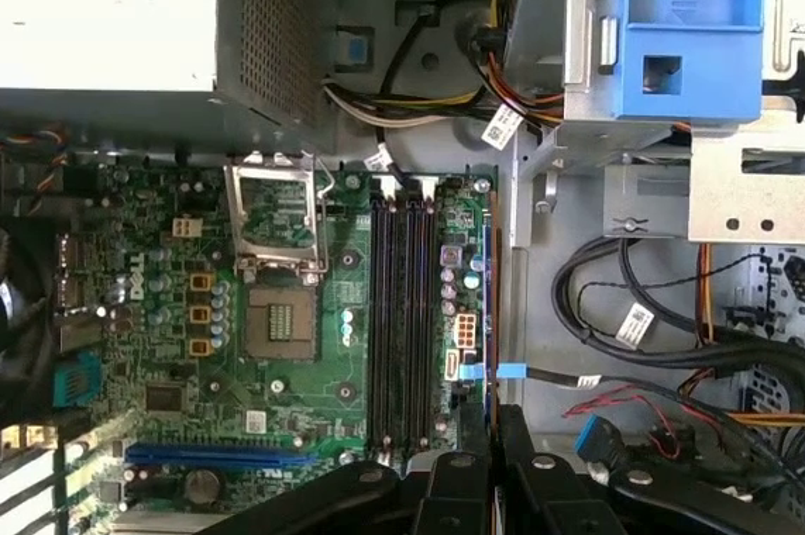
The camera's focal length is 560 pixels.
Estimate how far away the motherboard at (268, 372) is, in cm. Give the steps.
Physical size ~ 20.6 cm
Edges: (100, 372), (457, 372)
Size in pixels = 457 - 100 = 357 px
Distance = focal length * physical size / size in pixels = 560 * 20.6 / 357 = 32.3 cm
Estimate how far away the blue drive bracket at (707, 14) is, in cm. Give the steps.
Physical size ~ 4.0 cm
Edges: (616, 14), (762, 14)
Size in pixels = 762 - 616 = 146 px
Distance = focal length * physical size / size in pixels = 560 * 4.0 / 146 = 15.3 cm
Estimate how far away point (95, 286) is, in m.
0.32
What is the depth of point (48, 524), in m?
0.32
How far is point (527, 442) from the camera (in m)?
0.13
